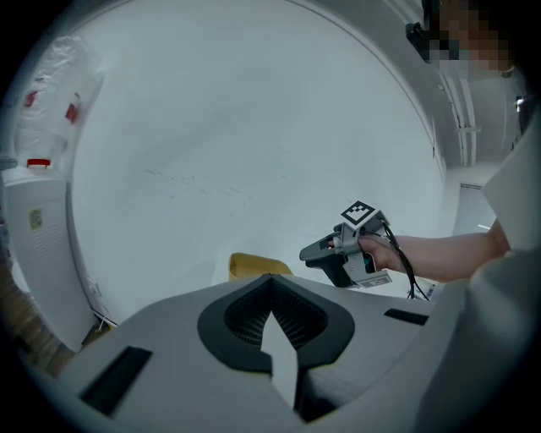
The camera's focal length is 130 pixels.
**Question:** Depth to the point at (354, 118), please. (in meters) Tell me briefly.
**Answer:** 0.403 metres, roughly.

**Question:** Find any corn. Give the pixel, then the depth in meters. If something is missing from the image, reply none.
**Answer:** none

